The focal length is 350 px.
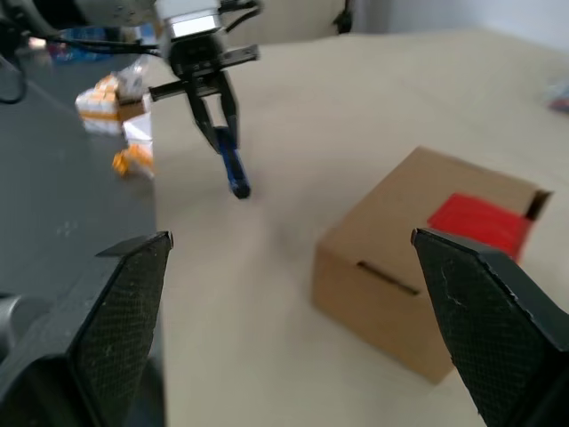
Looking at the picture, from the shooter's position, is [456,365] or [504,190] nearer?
[456,365]

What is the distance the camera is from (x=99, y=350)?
6.1cm

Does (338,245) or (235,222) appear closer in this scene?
(338,245)

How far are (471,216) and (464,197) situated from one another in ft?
0.07

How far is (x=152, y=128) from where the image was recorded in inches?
17.68

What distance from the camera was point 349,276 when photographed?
0.21 meters

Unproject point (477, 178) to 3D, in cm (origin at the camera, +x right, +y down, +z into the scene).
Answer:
(15.1, -2.5, 26.1)

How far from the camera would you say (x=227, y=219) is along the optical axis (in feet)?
1.03

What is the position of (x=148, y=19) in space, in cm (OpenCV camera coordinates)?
(-10.5, -15.6, 28.2)

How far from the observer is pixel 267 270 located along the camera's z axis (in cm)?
26.8

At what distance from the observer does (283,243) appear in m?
0.29

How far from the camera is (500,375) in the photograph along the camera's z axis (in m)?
0.07

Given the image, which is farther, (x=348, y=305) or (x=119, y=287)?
(x=348, y=305)

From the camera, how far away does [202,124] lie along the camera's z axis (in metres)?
0.31

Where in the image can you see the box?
(388, 313)

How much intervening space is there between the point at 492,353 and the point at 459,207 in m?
0.19

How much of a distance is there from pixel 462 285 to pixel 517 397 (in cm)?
2.3

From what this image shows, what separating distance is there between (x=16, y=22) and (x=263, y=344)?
344 millimetres
